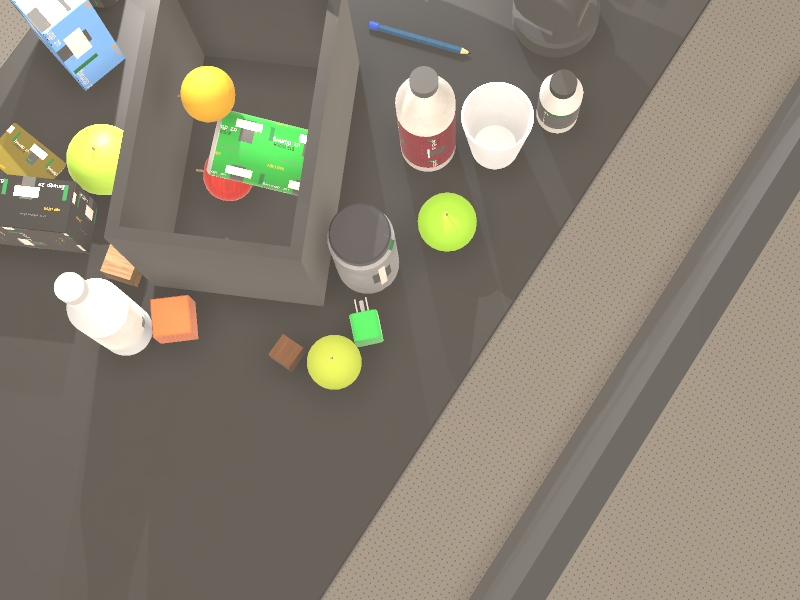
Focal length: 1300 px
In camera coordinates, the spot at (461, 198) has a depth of 4.8 ft.
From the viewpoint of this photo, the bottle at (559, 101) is 4.8 ft away.
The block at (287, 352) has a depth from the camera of 4.8 ft.
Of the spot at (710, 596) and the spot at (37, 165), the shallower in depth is the spot at (37, 165).
